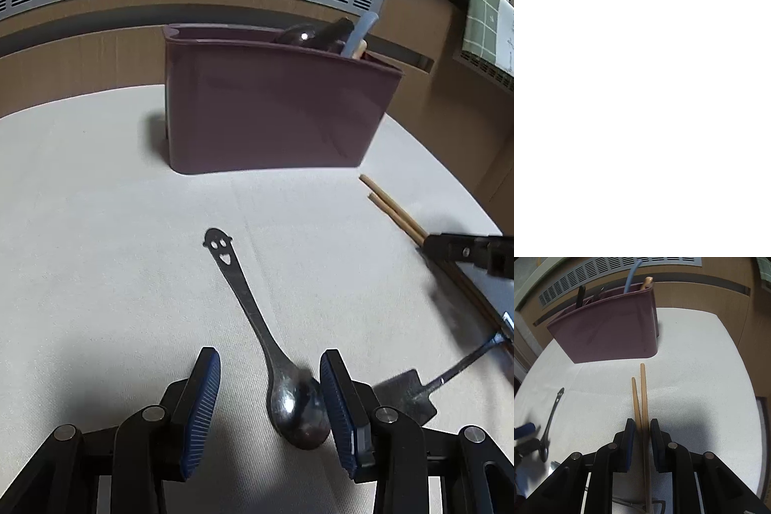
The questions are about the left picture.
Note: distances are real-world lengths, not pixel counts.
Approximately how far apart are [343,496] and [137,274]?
0.154 m

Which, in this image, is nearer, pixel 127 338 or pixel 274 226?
pixel 127 338

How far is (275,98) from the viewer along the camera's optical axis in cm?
19.2

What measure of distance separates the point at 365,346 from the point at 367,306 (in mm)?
27

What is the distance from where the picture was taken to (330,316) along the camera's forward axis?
16.2cm

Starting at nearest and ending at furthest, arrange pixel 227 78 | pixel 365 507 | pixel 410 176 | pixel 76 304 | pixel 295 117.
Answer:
pixel 365 507 → pixel 76 304 → pixel 227 78 → pixel 295 117 → pixel 410 176

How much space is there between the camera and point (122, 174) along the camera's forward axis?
21.5 cm

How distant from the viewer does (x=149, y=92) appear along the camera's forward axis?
1.067ft

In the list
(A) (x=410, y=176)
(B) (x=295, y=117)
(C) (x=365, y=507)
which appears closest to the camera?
(C) (x=365, y=507)

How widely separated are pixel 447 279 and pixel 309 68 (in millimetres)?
182

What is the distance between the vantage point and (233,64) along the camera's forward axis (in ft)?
0.533

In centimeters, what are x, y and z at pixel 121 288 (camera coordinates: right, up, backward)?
(-7.3, -1.6, -15.3)

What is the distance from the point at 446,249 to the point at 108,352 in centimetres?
21.9

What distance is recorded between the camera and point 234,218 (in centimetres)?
20.0

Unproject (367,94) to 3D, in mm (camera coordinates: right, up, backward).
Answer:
(85, 131, -206)

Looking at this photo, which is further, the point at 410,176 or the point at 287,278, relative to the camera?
the point at 410,176

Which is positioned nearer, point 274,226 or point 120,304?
point 120,304

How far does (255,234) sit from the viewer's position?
0.634ft

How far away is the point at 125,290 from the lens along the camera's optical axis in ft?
0.500

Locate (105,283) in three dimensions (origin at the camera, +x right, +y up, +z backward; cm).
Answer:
(-8.4, -1.4, -15.3)

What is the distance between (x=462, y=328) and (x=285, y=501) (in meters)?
0.159

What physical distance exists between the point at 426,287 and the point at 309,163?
0.140 metres

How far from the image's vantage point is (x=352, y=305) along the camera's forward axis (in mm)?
169
